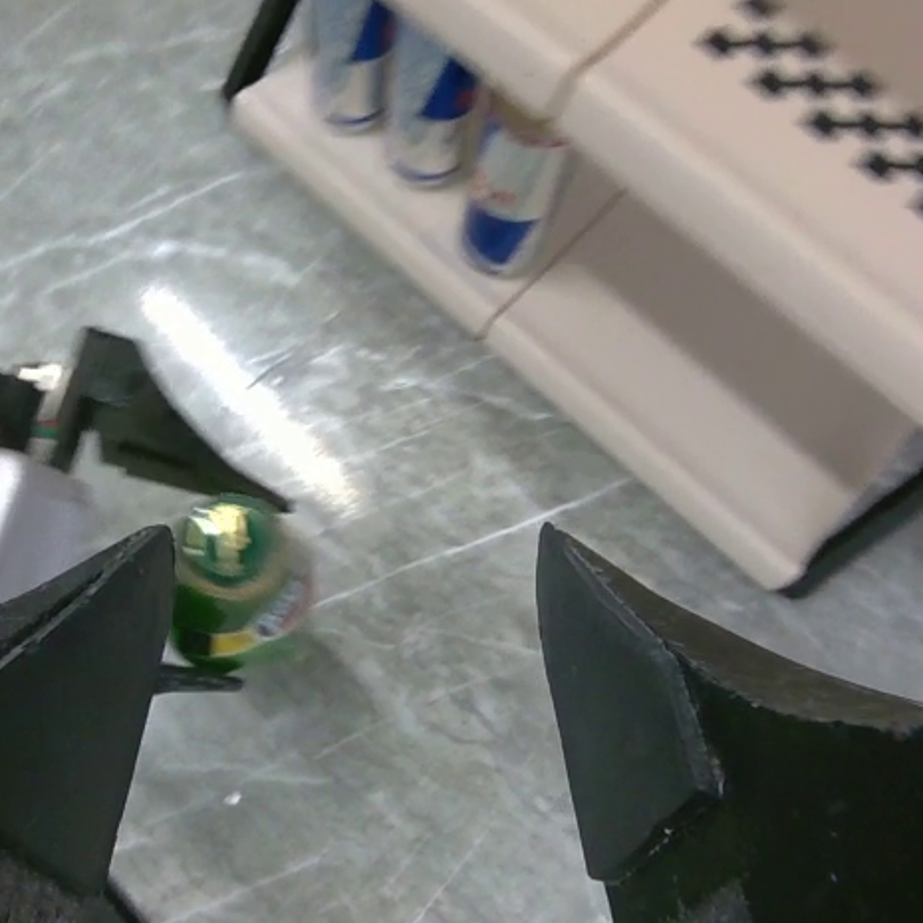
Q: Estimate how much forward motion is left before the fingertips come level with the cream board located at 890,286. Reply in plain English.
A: Along where the gripper points, the separation between its tips and the cream board located at 890,286 is 5.3 inches.
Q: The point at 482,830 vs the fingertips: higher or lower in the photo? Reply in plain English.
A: The point at 482,830 is lower in the photo.
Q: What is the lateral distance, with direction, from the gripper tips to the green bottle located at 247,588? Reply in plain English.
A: The left-right offset of the green bottle located at 247,588 with respect to the end effector is 1.3 inches to the left.
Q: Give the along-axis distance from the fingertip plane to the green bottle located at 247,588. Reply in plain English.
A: Counting only the direction the gripper points, the green bottle located at 247,588 is ahead of the jaw tips by 1.2 inches.
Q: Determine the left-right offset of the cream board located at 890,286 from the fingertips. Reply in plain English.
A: Seen from the wrist camera, the cream board located at 890,286 is offset from the fingertips by 7.1 inches to the right.
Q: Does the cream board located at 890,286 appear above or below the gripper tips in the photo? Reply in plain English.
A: The cream board located at 890,286 appears above the gripper tips in the photo.
